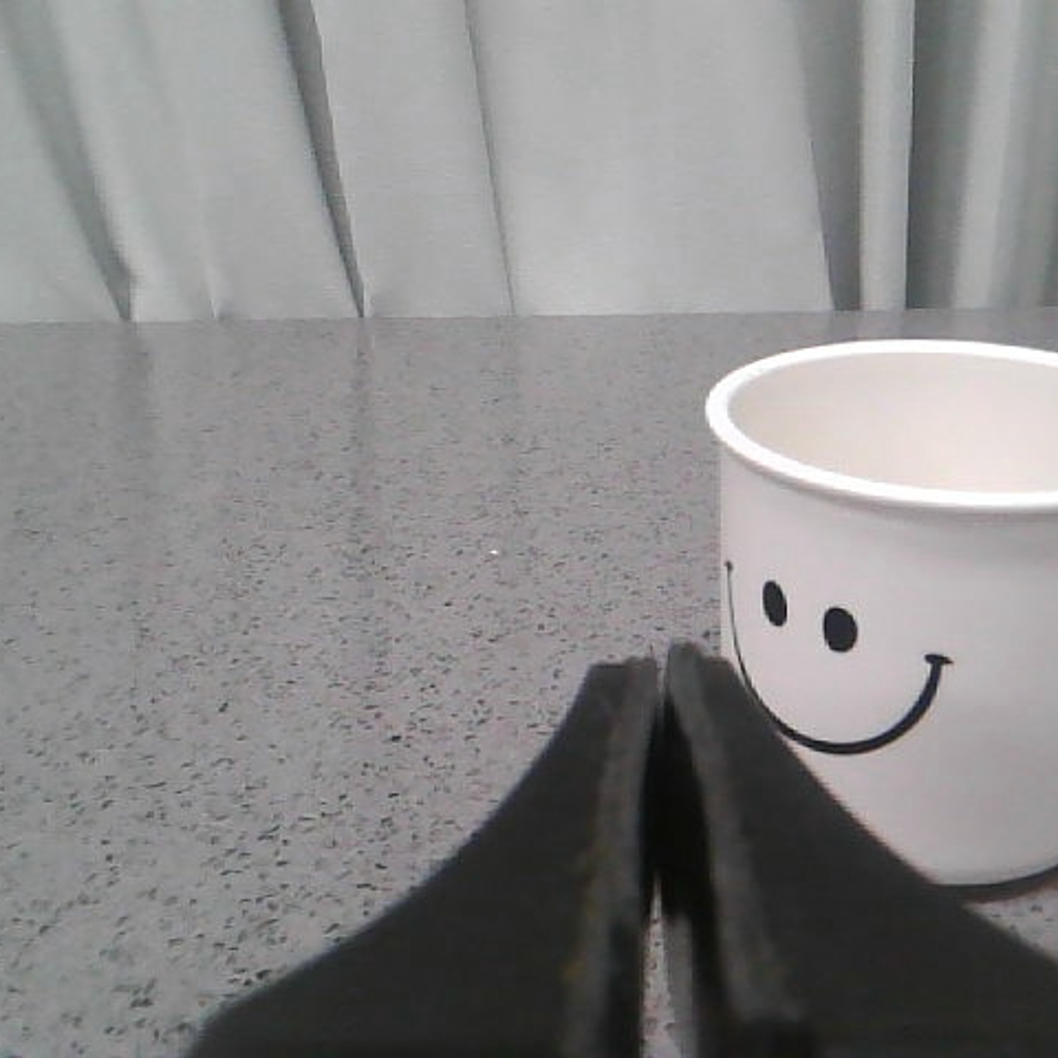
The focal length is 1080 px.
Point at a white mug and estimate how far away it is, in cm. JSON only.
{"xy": [953, 609], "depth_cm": 18.0}
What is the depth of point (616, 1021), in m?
0.067
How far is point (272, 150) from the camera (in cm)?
59.5
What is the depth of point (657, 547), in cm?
35.2
